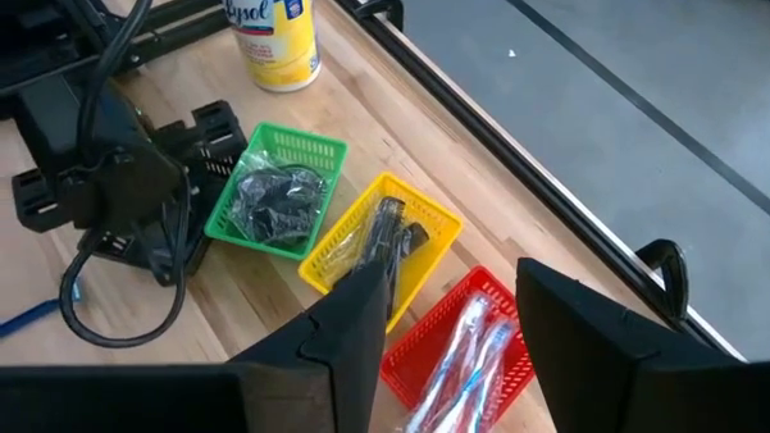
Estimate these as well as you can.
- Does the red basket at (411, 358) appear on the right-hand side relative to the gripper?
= no
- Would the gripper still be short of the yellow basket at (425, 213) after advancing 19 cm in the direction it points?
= yes
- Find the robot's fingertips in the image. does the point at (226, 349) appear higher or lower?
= lower
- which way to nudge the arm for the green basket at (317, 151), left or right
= left
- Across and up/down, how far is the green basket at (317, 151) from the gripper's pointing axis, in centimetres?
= left by 13 and down by 6
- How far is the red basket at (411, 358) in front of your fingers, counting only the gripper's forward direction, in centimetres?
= 26
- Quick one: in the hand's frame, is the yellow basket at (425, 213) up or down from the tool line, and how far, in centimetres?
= down by 13
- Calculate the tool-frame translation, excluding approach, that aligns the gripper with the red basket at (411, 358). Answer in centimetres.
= left by 2 and down by 25
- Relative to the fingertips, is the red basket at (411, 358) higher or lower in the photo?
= lower
